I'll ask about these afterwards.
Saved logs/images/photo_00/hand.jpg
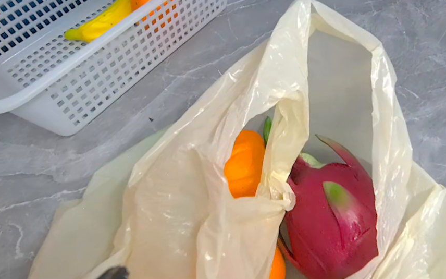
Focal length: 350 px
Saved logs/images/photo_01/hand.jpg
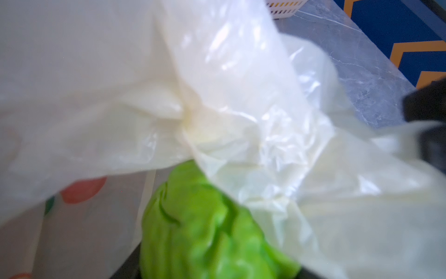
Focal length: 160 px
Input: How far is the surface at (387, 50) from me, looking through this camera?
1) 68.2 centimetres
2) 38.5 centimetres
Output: 2
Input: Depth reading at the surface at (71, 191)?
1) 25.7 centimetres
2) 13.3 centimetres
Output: 2
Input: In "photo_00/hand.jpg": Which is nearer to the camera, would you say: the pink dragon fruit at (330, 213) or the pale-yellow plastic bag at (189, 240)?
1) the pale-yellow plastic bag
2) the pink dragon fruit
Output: 1
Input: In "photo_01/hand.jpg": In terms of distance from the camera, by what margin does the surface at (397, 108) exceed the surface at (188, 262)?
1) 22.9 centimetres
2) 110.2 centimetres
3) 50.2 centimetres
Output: 1
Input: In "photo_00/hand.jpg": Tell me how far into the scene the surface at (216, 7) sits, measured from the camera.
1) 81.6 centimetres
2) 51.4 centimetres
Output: 2
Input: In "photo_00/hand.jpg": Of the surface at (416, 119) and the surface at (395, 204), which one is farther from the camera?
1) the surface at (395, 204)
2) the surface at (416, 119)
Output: 2
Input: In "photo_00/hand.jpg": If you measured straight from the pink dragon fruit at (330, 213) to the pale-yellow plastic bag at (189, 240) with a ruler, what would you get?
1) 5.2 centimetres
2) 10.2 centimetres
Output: 2
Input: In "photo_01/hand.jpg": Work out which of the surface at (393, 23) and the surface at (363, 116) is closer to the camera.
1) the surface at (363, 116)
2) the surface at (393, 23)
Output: 1
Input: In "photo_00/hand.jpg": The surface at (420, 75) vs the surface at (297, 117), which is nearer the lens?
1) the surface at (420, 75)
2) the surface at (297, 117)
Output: 2
